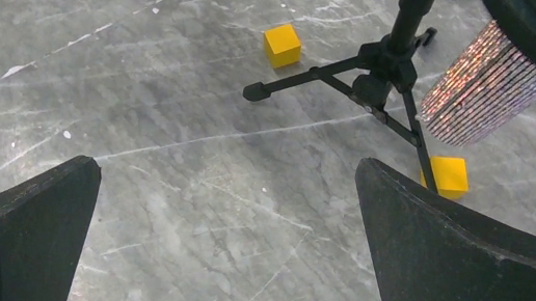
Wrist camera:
[request] Looking down the gripper's axis, how far ahead of the tips is the tripod stand located at <383, 57>?
Options: 8.2 centimeters | 22.0 centimeters | 5.0 centimeters | 13.4 centimeters
[reply] 13.4 centimeters
[request] Which side would I find the tripod stand located at <383, 57> on relative to my fingers, left or right?
Options: right | left
[reply] right
